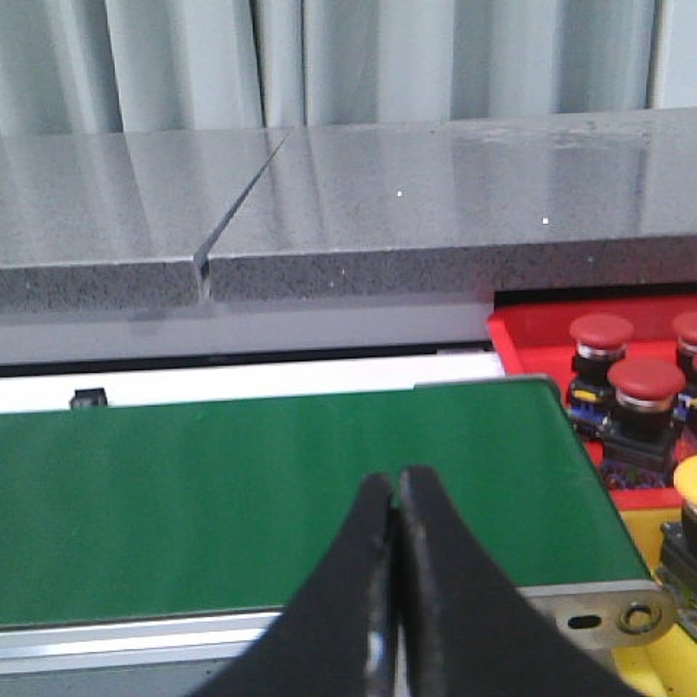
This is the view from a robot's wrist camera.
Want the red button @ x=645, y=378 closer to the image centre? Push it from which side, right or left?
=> right
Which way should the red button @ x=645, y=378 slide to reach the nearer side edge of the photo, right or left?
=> right
